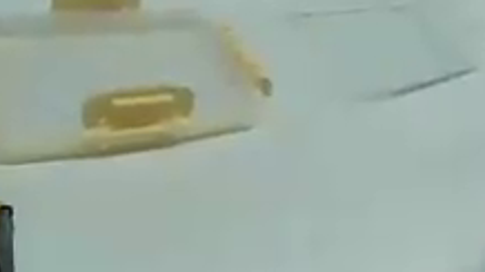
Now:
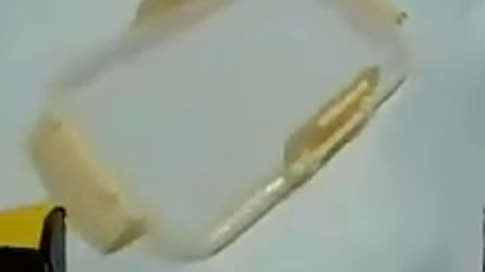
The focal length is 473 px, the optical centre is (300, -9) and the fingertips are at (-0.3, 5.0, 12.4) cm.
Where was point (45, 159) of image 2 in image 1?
out of view
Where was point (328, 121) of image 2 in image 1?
[122, 105]
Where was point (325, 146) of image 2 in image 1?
[128, 134]
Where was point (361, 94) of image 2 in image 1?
[164, 104]
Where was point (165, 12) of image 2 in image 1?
[75, 11]
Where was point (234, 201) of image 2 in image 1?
[43, 141]
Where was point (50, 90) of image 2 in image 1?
out of view
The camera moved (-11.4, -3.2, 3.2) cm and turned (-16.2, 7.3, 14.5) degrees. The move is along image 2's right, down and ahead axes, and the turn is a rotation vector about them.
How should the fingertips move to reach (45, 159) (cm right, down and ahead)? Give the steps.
Same point in image 1: out of view, so can't triangulate
Depth ≈ 16.7 cm
Right of the camera ≈ -10.6 cm
Down from the camera ≈ 7.0 cm
From the fingertips = (right, down, depth) - fingertips = (-10.6, 7.0, 16.7) - (-0.3, 5.0, 12.4) = (-10.3, 2.0, 4.3) cm
Would closing now pinch that exact spot? no
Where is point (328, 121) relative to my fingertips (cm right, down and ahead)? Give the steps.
Same point in image 1: (122, 105)
Lens distortion: large, but it mostly cancels out here
With the camera's turn undone = (122, 105) rotated by (16.2, -7.3, -14.5) degrees = (77, 22)
Parallax in x = 77 - 328 = -251 px
Pixels from centre = 77 - 300 = -223 px
Depth = (focal length · move right - pixels from centre · move ahead) / parallax = (473 · (-11.4) - (-223) · 3.2) / (-251) = (-5392.2 - (-713.6)) / (-251) = -4678.6 / (-251) = 18.6 cm
Right of the camera = (x - centre x) · depth / focal length = (328 - 300) · 18.6 / 473 = 1.1 cm
Down from the camera = (y - centre y) · depth / focal length = (121 - (-9)) · 18.6 / 473 = 5.1 cm
From the fingertips = (right, down, depth) - fingertips = (1.1, 5.1, 18.6) - (-0.3, 5.0, 12.4) = (1.4, 0.1, 6.2) cm
Would closing now pinch that exact spot? no
